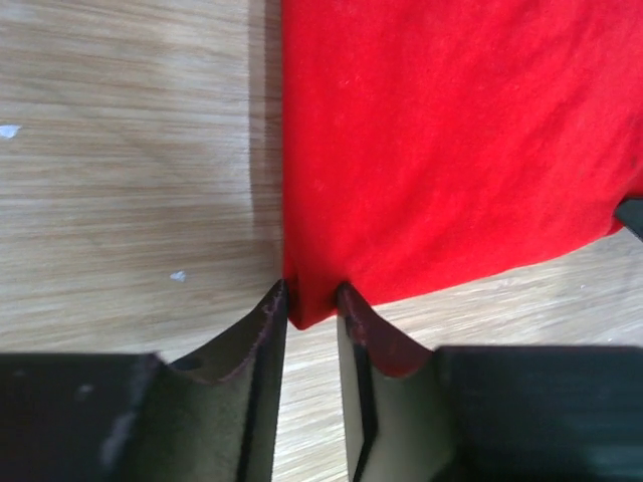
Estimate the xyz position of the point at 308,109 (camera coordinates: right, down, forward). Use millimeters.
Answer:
(-4, -43, 126)

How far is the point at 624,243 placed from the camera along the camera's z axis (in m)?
0.276

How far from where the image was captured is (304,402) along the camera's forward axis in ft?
0.600

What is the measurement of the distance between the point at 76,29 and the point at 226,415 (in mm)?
99

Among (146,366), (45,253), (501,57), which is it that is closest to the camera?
(146,366)

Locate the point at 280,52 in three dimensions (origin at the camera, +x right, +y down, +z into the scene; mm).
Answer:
(-13, -58, 120)

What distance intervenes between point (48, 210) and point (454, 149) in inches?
5.62

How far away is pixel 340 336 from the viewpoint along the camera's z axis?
13.2 centimetres

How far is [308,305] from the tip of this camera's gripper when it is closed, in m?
0.006

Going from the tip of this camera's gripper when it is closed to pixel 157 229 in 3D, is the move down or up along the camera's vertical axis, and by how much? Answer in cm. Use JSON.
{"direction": "up", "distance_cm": 2.2}

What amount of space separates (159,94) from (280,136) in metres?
0.039

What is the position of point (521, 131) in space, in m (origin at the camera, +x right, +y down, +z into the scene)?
(0.089, -0.050, 0.174)

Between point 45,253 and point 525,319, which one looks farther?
point 525,319

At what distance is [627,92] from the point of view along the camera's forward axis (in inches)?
7.63

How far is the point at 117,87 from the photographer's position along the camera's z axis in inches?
4.09

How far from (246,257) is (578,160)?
0.175 meters

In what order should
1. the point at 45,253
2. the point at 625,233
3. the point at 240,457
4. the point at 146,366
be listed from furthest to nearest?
1. the point at 625,233
2. the point at 45,253
3. the point at 240,457
4. the point at 146,366

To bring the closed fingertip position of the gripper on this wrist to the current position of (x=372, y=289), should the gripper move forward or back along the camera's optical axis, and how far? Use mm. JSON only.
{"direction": "forward", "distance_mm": 19}

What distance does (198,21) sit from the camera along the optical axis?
0.351ft

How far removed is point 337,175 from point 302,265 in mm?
35

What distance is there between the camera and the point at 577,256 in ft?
0.824

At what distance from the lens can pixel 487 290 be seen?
218mm

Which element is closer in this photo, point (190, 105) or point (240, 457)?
point (240, 457)

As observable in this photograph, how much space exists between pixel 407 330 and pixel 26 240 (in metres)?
0.160

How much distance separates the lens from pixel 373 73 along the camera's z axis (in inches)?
5.12

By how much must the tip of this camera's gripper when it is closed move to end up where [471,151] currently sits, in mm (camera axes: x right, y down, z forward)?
(66, -57, 16)

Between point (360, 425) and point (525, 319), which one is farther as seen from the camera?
point (525, 319)
